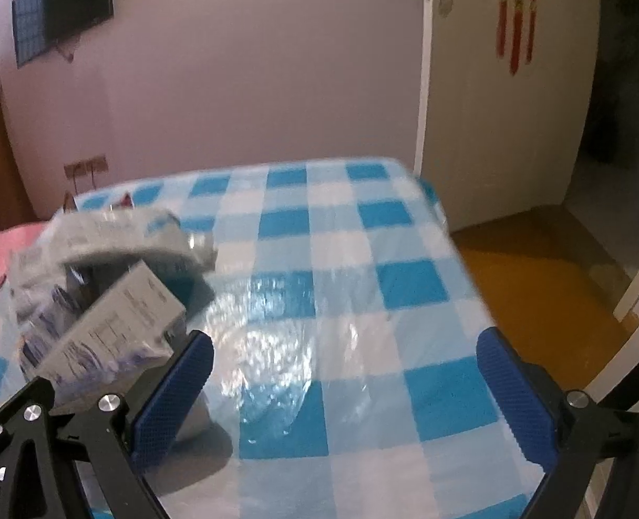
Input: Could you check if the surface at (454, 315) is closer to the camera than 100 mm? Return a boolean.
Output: False
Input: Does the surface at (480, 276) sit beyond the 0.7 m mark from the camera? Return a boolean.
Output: True
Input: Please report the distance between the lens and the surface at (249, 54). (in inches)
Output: Approximately 44.3 in.
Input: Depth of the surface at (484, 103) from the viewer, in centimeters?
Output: The camera is 95.2 cm from the surface at (484, 103).
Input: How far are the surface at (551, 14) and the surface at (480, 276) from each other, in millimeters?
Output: Close to 1147 mm.
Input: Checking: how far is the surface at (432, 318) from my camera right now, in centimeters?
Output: Roughly 23.7 cm.
